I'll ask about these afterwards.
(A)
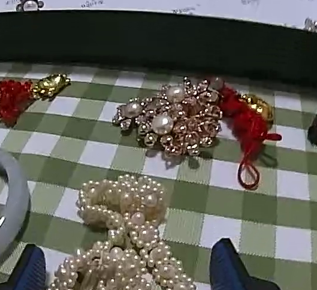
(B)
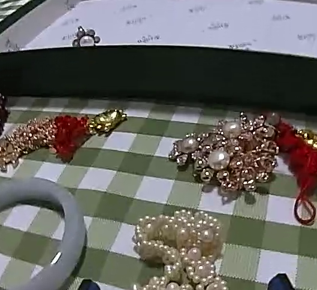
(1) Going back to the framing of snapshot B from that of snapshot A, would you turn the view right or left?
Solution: left
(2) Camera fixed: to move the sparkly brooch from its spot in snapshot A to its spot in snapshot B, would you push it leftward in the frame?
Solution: no
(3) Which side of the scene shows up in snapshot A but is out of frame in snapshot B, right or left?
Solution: right
